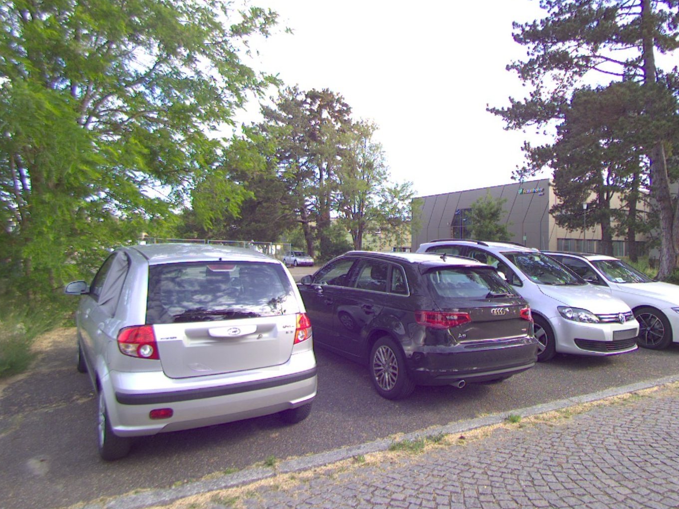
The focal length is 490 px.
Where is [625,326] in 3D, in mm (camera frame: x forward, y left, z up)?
(6575, -3944, -949)

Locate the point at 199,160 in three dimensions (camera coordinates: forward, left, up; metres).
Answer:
(8.36, 2.35, 1.52)

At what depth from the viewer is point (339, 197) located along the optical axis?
4796 centimetres

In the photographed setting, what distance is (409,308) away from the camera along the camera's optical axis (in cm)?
475

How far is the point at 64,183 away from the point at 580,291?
714cm

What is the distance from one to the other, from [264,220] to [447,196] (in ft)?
117

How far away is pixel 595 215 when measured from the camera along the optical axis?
41.5 meters

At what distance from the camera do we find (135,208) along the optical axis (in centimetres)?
713

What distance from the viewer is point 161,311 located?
3774 mm

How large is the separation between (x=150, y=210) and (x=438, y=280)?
4.45 m

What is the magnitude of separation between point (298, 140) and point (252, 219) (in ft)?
31.8

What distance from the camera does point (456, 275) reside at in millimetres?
4764

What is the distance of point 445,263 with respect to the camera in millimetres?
4720

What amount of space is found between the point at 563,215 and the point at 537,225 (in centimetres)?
1443

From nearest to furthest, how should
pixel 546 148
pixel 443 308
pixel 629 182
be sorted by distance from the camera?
pixel 443 308, pixel 546 148, pixel 629 182

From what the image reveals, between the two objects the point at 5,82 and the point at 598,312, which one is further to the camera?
the point at 598,312

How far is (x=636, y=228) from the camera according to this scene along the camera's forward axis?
130 feet

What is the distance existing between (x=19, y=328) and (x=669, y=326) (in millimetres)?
9320

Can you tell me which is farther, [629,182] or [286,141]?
[286,141]

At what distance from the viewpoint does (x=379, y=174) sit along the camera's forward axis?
4664 cm

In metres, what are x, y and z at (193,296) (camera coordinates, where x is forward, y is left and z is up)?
(3.87, 1.13, -0.31)

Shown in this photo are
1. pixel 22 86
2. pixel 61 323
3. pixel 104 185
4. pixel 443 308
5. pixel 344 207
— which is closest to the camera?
pixel 443 308

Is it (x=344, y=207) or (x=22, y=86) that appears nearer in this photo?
(x=22, y=86)
